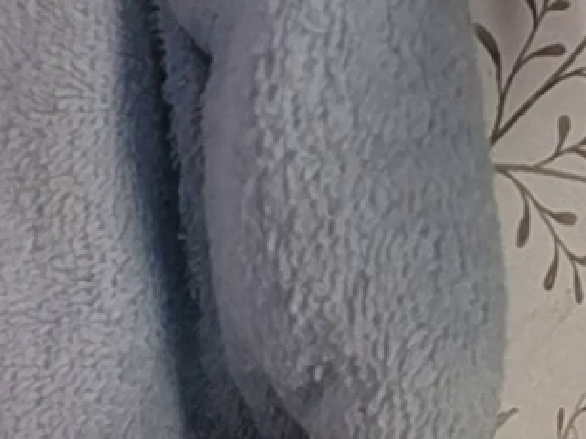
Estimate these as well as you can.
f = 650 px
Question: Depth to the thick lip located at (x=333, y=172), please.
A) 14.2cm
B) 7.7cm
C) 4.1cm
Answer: B

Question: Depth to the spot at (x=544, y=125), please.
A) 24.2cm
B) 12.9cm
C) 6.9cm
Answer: B

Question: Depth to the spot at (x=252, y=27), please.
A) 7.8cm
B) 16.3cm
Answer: A

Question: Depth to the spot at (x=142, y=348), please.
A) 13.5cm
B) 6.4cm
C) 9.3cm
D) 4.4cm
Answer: C

